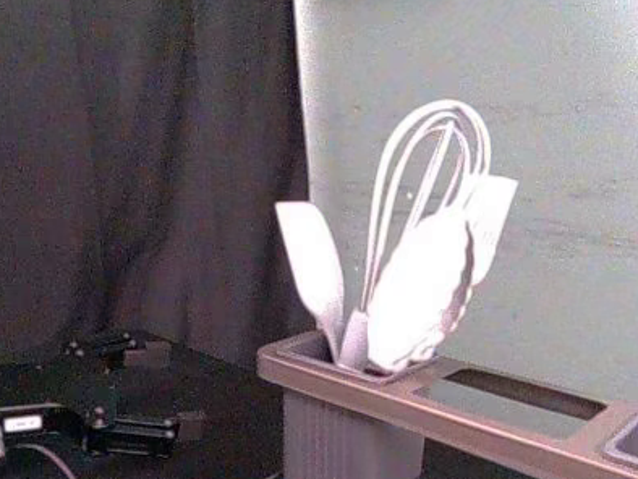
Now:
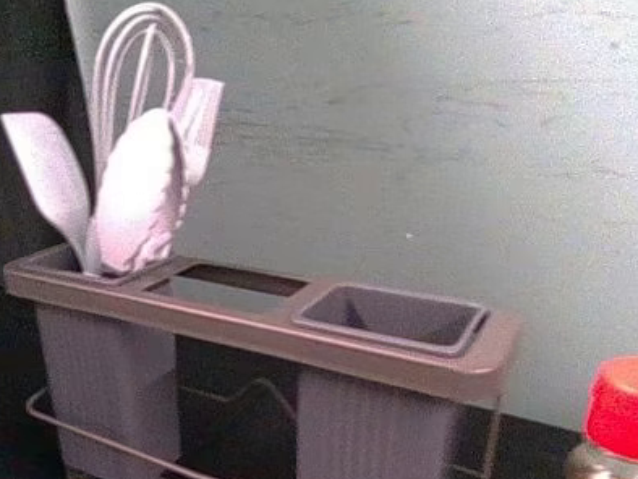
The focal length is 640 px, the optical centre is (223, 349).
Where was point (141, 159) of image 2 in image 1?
[432, 258]
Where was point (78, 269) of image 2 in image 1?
[331, 360]
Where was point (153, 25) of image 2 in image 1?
[450, 122]
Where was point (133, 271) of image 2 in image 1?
[398, 370]
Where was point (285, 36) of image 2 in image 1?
[527, 127]
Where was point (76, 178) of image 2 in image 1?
[337, 269]
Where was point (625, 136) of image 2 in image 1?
out of view
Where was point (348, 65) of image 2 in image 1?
[599, 158]
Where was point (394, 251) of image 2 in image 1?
out of view
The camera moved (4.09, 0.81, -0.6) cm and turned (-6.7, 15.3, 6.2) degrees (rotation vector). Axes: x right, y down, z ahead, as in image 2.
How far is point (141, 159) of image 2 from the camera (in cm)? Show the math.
In image 1: (432, 258)
Lens distortion: small
Without the rotation = (432, 258) rotated by (6.7, -15.3, -6.2) degrees = (242, 173)
Shift in x = 242 − 141 = 101 px
Pixels from centre = 242 − 223 = 19 px
Depth = (focal length × move right − pixels from centre × move ahead) ÷ shift = (640 × 4.09 − 19 × (-0.6)) ÷ 101 = (2617.6 − (-11.4)) ÷ 101 = 2629 ÷ 101 = 26.0 cm
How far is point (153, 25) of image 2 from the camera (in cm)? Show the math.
In image 1: (450, 122)
Lens distortion: small
Without the rotation = (450, 122) rotated by (6.7, -15.3, -6.2) degrees = (248, 34)
Shift in x = 248 − 153 = 95 px
Pixels from centre = 248 − 223 = 25 px
Depth = (focal length × move right − pixels from centre × move ahead) ÷ shift = (640 × 4.09 − 25 × (-0.6)) ÷ 95 = (2617.6 − (-15)) ÷ 95 = 2632.6 ÷ 95 = 27.7 cm
